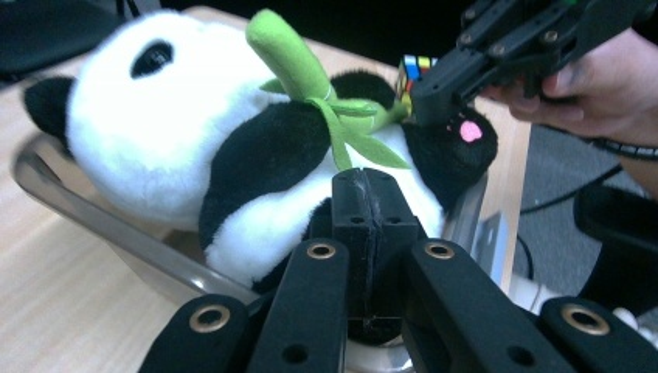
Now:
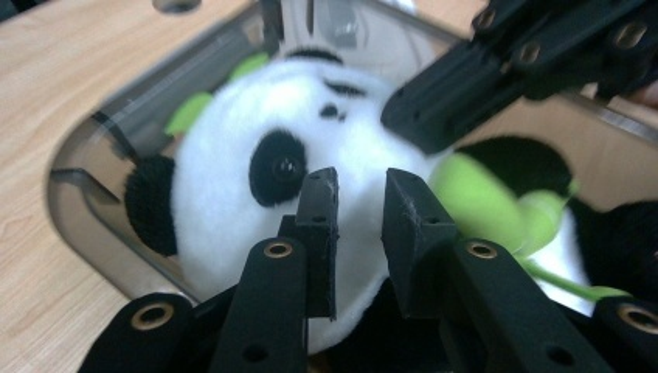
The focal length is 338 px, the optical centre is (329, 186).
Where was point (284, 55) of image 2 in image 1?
hidden
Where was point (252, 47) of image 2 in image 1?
hidden
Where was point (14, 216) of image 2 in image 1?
out of view
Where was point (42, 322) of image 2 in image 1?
out of view
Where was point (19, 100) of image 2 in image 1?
out of view
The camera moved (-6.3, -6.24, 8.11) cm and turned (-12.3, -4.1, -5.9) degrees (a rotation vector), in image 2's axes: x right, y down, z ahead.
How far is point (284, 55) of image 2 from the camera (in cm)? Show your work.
Match in image 1: hidden, so can't triangulate
Depth ≈ 17.5 cm
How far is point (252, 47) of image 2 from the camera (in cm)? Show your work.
Match in image 1: hidden, so can't triangulate
Depth ≈ 15.6 cm
